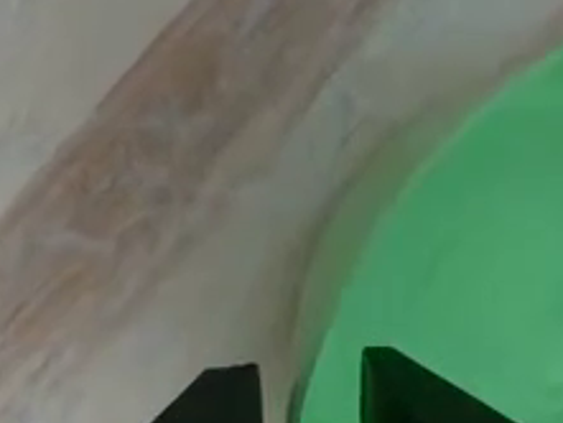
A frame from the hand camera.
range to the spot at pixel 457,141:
0.145 m
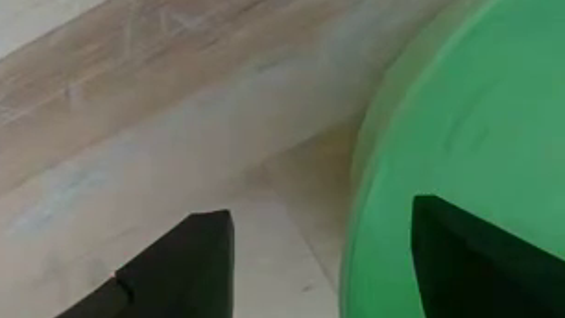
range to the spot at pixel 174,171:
0.133 m
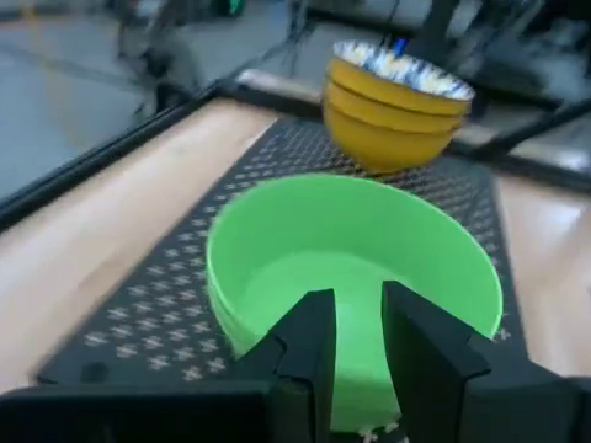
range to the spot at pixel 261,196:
0.210 m
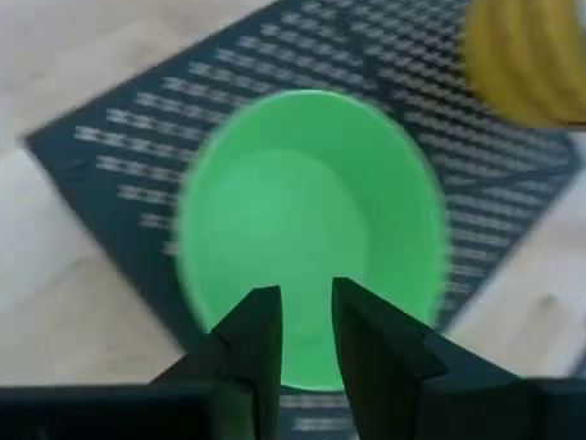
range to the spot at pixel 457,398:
0.050 m
